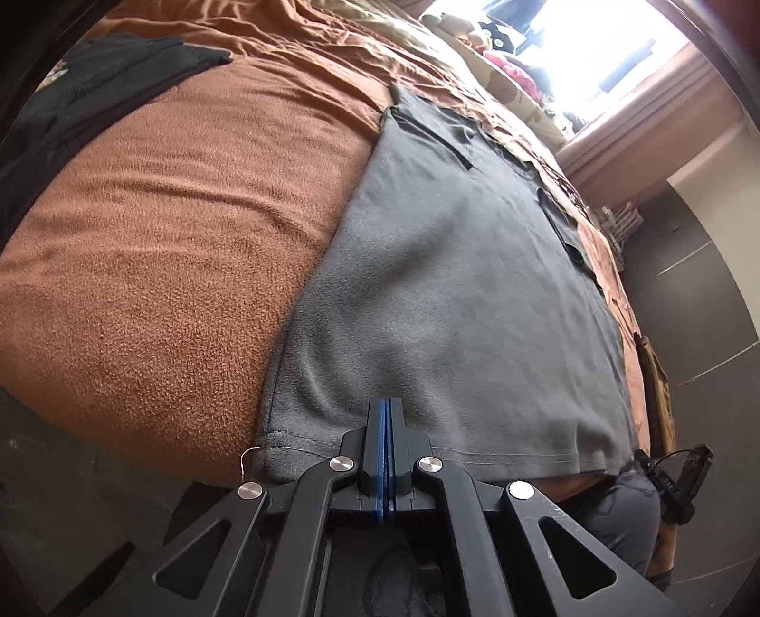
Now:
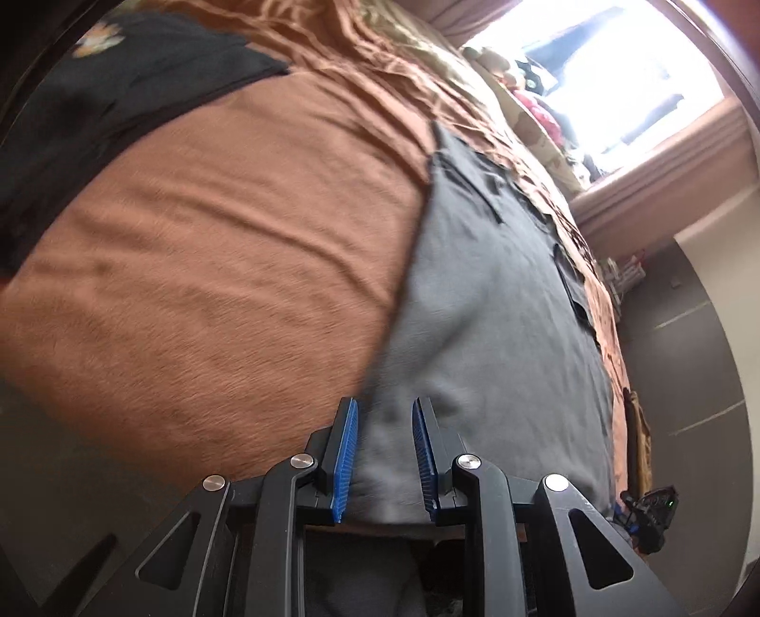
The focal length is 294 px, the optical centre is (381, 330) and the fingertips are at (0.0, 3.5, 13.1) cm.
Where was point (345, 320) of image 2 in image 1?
[269, 261]
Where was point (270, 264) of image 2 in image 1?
[194, 221]
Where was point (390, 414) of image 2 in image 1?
[320, 350]
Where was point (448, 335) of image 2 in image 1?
[396, 267]
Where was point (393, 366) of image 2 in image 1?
[321, 300]
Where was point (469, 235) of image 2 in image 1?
[428, 176]
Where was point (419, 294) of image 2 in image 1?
[357, 229]
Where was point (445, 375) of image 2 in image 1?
[398, 309]
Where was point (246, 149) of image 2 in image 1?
[182, 130]
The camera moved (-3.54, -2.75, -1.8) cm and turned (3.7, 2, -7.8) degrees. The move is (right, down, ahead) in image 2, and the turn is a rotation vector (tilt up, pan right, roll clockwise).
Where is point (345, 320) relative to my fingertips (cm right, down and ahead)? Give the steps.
Same point in image 1: (269, 261)
Lens distortion: too large to triangulate
Estimated depth ≈ 15.2 cm
Right of the camera = (x - centre x) * depth / focal length = (345 - 381) * 15.2 / 294 = -1.9 cm
Down from the camera = (y - centre y) * depth / focal length = (320 - 330) * 15.2 / 294 = -0.5 cm
Offset = (right, down, depth) - fingertips = (-1.9, -0.5, 15.2) - (0.0, 3.5, 13.1) = (-1.9, -4.0, 2.1) cm
Between the fingers? no
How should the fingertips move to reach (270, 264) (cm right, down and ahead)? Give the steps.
Same point in image 1: (194, 221)
Lens distortion: too large to triangulate
Estimated depth ≈ 13.7 cm
Right of the camera ≈ -5.6 cm
Down from the camera ≈ -3.3 cm
Offset = (right, down, depth) - fingertips = (-5.6, -3.3, 13.7) - (0.0, 3.5, 13.1) = (-5.6, -6.8, 0.6) cm
Between the fingers? no
